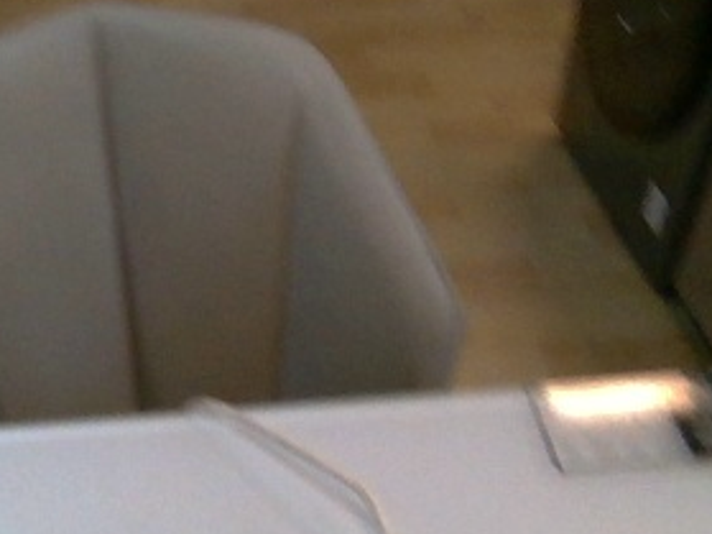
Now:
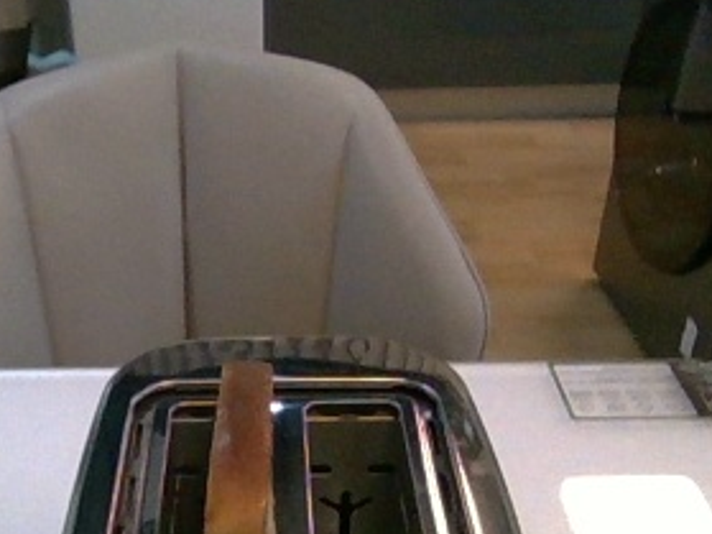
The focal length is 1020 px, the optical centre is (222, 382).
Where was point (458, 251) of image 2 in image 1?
[425, 251]
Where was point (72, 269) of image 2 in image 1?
out of view
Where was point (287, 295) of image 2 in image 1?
[238, 294]
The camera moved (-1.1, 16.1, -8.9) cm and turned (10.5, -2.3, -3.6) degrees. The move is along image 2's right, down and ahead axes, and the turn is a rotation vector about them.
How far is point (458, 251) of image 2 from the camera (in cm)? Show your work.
Same point in image 1: (425, 251)
Lens distortion: small
Without the rotation = (425, 251) rotated by (-10.5, 2.3, 3.6) degrees = (469, 453)
Disparity in y = 453 − 251 = 202 px
Pixels from centre = 453 − 382 = 71 px
Depth = (focal length × move down − pixels from centre × move ahead) / disparity = (1020 × 16.1 − 71 × (-8.9)) / 202 = (16422 − (-631.9)) / 202 = 17053.9 / 202 = 84.4 cm
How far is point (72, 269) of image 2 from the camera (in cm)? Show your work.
Same point in image 1: out of view, so can't triangulate
Depth by eye ≈ 90.2 cm
